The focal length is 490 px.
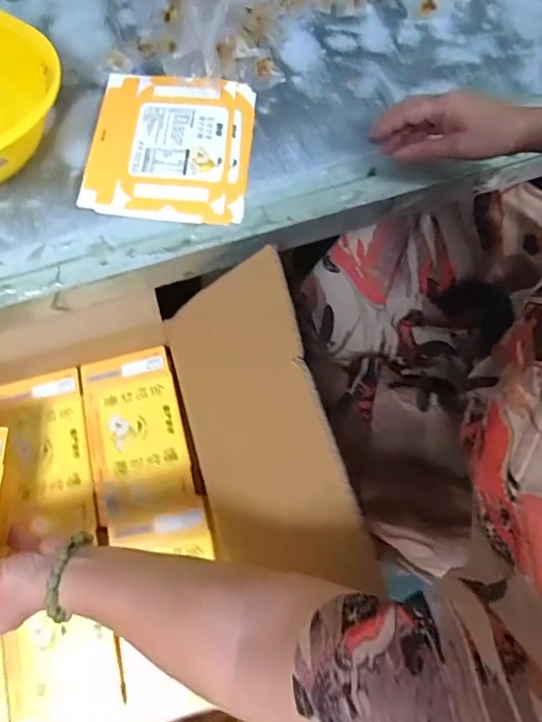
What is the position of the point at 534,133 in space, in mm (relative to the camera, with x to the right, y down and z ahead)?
(205, -188, 400)

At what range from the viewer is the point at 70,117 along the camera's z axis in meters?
0.445

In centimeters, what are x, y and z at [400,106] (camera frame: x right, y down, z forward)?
(11.3, -23.2, 42.4)

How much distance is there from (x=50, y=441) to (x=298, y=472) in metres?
0.294

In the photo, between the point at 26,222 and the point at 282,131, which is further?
the point at 282,131

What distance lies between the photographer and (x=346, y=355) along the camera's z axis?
636mm

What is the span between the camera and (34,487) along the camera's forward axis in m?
0.532

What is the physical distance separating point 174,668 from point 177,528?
0.211 metres

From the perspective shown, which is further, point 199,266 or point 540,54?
point 540,54

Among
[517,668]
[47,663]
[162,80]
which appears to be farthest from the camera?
[47,663]

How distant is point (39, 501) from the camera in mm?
528

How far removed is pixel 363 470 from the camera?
48.9 cm

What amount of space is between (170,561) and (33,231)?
0.981 feet

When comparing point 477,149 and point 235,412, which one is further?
point 235,412

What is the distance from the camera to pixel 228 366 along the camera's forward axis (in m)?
0.497

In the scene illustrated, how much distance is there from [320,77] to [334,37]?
6.4 cm

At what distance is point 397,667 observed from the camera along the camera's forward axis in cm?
23.9

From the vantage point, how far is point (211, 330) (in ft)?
1.657

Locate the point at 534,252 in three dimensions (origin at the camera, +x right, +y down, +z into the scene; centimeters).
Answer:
(25.2, -11.9, 52.3)

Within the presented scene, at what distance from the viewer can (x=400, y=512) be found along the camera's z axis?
1.594 ft

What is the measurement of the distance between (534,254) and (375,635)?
412 millimetres

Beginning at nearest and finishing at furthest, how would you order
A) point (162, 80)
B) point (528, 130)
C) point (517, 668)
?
point (517, 668), point (528, 130), point (162, 80)

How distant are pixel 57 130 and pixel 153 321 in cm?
22.5
